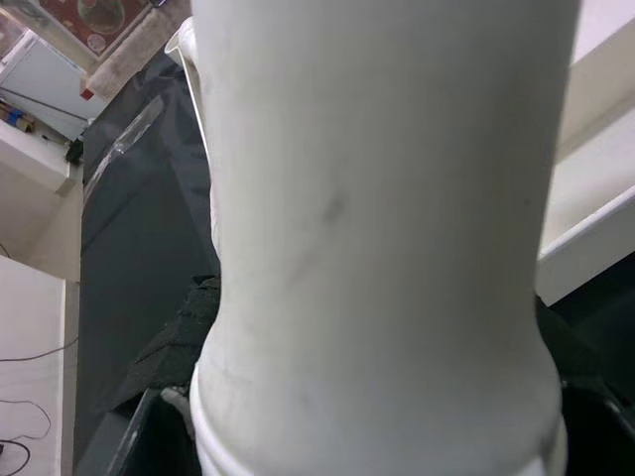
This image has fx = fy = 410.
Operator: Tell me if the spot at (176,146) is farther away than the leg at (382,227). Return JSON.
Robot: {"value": true}
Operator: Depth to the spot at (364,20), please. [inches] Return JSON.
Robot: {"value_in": 1.9}
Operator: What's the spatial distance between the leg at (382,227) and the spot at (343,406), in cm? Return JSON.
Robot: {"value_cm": 2.6}
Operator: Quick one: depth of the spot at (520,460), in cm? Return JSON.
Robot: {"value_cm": 5.9}
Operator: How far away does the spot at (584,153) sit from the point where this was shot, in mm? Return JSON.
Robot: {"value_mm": 186}
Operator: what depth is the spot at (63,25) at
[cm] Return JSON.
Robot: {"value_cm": 88.7}
